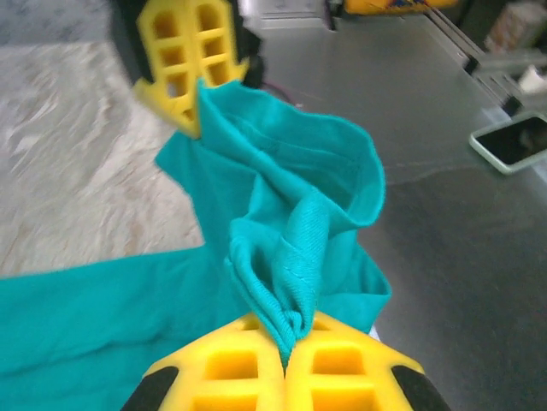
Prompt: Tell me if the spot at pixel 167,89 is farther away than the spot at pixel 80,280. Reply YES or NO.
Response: NO

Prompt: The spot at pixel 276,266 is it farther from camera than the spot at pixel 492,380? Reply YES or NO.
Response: NO

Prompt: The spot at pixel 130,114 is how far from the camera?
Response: The spot at pixel 130,114 appears at a camera distance of 46.2 cm.

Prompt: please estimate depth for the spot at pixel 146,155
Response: The image puts the spot at pixel 146,155 at a depth of 42.2 cm.

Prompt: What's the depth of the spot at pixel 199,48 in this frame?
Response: The depth of the spot at pixel 199,48 is 14.5 cm.

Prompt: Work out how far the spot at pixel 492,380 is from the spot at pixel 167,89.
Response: Between the spot at pixel 492,380 and the spot at pixel 167,89, the distance is 36.7 cm.

